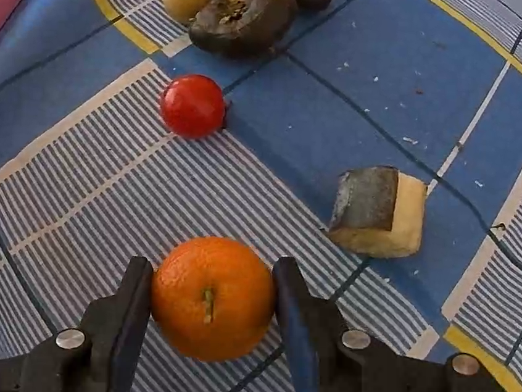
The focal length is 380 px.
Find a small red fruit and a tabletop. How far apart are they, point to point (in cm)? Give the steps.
Small red fruit: pixel (192, 104), depth ≈ 14.5 cm
Tabletop: pixel (435, 56), depth ≈ 17.2 cm
Difference in the image plane ≈ 13.2 cm
Depth difference = 17.2 - 14.5 = 2.7 cm
Total distance = √(difference in the image plane² + depth difference²) = √(13.2² + 2.7²) = 13.5 cm
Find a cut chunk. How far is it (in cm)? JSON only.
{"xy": [376, 210], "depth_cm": 11.1}
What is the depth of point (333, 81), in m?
0.169
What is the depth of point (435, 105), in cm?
16.0
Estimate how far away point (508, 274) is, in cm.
12.2
